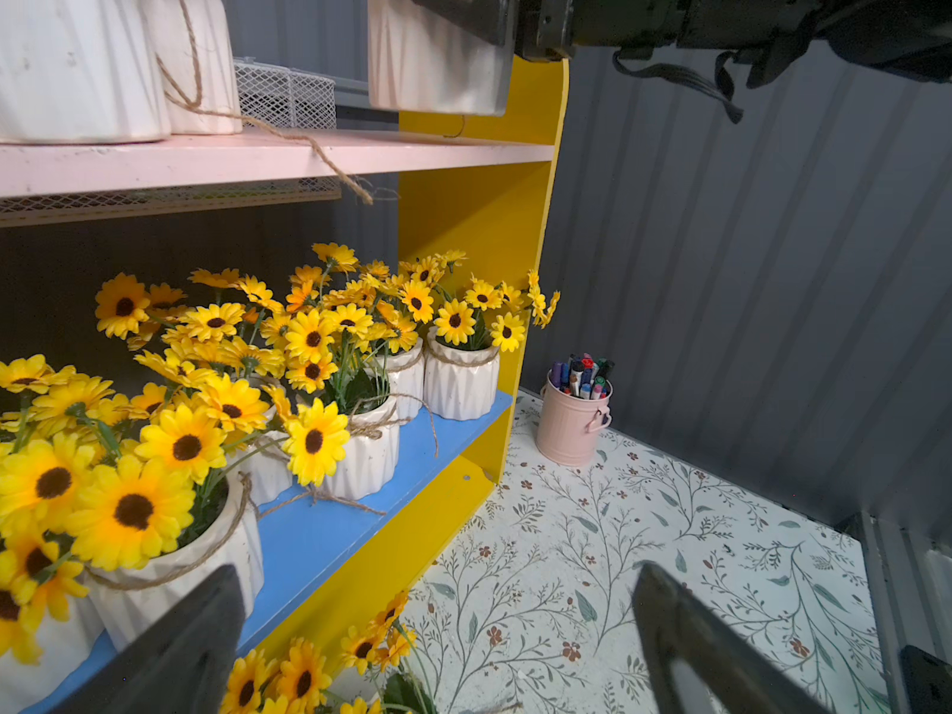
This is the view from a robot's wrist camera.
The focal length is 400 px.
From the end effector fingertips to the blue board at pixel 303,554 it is 25.0cm.
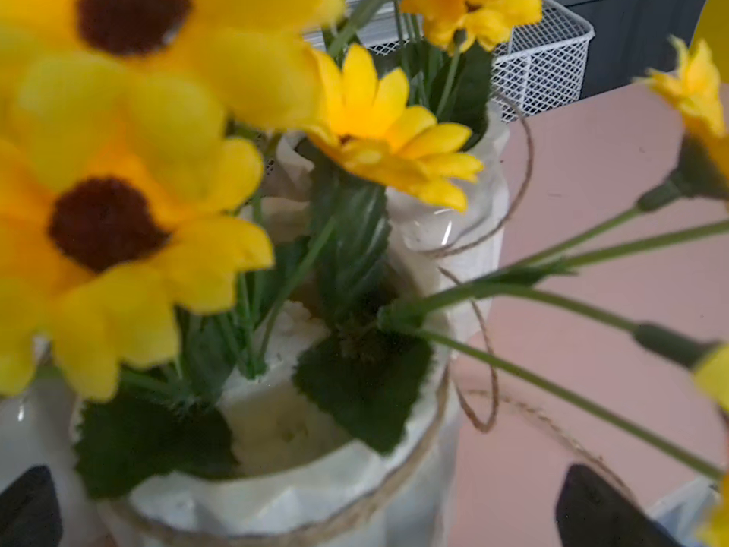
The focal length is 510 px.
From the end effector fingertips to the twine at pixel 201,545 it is 2.0cm.
